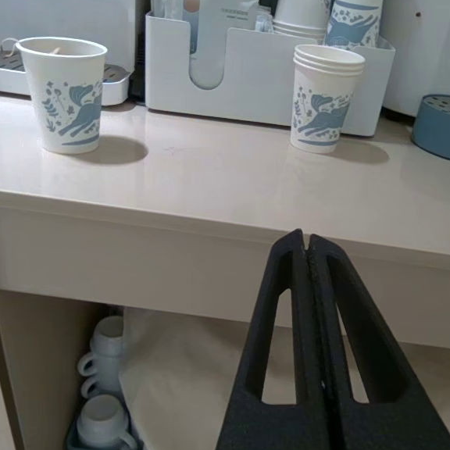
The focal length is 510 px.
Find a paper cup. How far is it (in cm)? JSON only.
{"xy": [353, 24], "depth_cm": 56.8}
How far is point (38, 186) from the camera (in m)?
0.416
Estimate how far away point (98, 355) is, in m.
0.747
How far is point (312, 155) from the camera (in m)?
0.560
